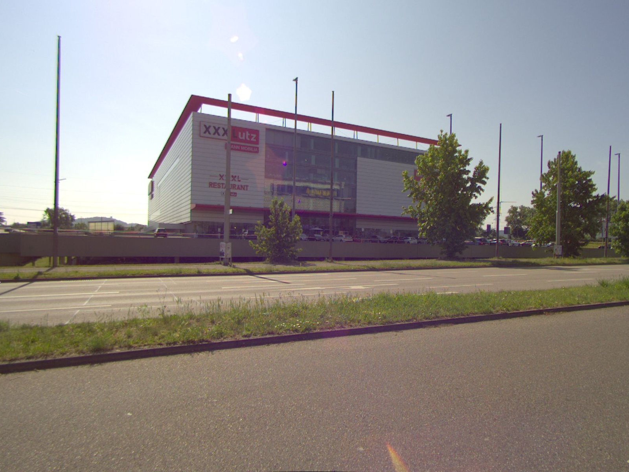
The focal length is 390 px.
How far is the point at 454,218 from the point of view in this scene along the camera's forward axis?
31805 mm

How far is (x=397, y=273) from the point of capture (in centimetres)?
1755

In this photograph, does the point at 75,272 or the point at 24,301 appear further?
the point at 75,272

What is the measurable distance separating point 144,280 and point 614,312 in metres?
14.2

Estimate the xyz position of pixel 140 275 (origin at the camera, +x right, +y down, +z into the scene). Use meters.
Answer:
(-7.54, 1.65, 16.72)

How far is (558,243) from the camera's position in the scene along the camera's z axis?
36363 millimetres

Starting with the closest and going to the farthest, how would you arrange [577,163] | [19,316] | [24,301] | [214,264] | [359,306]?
[359,306]
[19,316]
[24,301]
[214,264]
[577,163]

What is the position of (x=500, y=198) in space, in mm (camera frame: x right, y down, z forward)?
(16133, -3107, 33591)

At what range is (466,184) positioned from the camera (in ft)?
104

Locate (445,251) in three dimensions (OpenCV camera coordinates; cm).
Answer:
(1100, 123, 3246)

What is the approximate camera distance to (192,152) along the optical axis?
78.6m

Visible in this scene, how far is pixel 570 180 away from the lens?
37.2 metres

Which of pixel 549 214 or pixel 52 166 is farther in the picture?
pixel 549 214

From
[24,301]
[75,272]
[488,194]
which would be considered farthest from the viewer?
[488,194]

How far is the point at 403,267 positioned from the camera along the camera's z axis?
22.3 metres

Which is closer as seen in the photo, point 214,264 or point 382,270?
point 382,270

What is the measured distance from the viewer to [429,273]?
1721 cm

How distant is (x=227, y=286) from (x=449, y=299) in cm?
725

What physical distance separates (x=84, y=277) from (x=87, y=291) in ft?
17.9

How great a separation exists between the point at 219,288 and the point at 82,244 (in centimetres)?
1725

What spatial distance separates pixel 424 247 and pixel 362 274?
2225cm

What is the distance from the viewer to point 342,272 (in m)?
18.4

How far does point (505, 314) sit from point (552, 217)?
38.4 m
